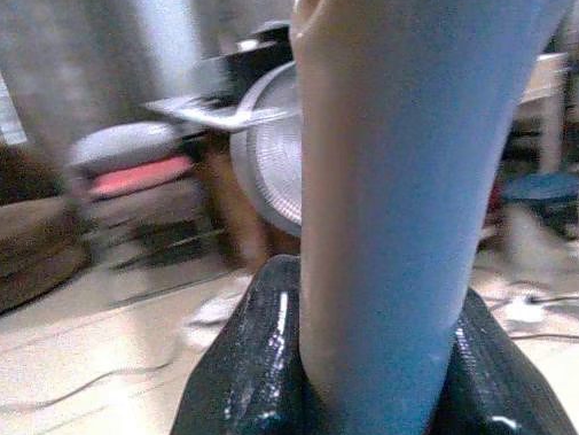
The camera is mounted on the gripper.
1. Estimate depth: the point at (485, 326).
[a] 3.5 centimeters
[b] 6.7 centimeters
b
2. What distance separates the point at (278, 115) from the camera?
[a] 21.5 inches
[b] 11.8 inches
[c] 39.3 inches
c
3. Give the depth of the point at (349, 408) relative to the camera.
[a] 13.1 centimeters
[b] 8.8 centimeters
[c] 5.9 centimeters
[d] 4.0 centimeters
c
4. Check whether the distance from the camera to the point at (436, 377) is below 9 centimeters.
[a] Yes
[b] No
a
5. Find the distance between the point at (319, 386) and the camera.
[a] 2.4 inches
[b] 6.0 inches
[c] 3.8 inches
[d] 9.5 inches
a
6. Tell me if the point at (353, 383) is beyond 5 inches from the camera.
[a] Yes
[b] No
b
